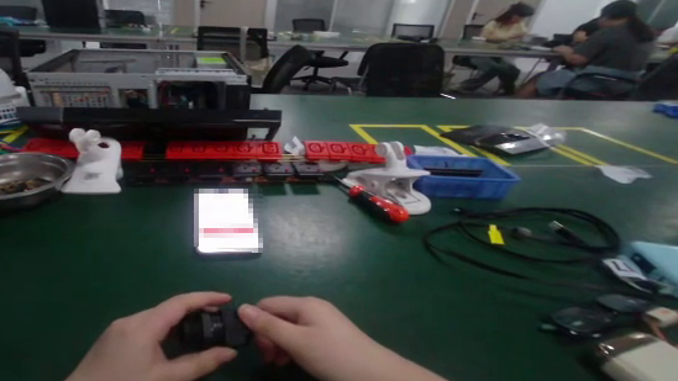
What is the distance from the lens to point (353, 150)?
0.69 metres

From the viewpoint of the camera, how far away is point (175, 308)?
26.4 centimetres

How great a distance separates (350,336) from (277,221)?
0.880ft

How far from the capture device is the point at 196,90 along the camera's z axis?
0.85 meters

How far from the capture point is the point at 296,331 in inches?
10.85

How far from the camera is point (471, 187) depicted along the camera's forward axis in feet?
2.16

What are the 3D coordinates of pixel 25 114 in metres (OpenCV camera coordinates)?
(-0.467, -0.149, 0.475)

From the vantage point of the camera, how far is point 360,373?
0.26 m

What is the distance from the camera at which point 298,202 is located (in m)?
0.59

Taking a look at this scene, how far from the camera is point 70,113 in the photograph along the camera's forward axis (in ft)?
2.11

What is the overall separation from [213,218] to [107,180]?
19.0 centimetres

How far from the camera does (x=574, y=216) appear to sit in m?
0.67

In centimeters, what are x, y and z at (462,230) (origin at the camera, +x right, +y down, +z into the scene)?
(15.5, 6.7, 58.1)

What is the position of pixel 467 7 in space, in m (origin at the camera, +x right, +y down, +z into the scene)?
(1.885, -3.701, 6.123)

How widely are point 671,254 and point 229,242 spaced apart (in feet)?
1.72
